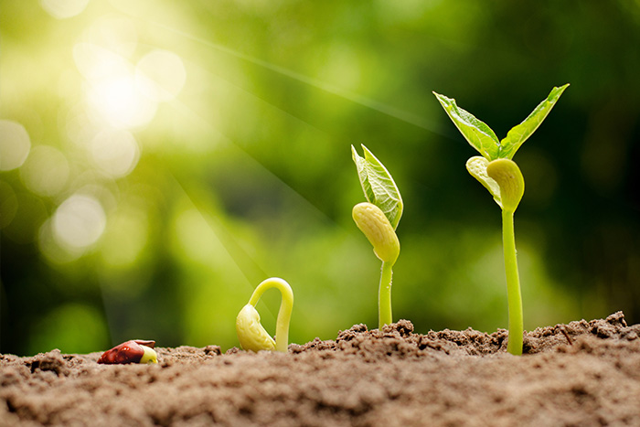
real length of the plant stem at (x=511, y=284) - 4.1 centimeters.
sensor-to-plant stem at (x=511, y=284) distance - 20.0 centimeters.
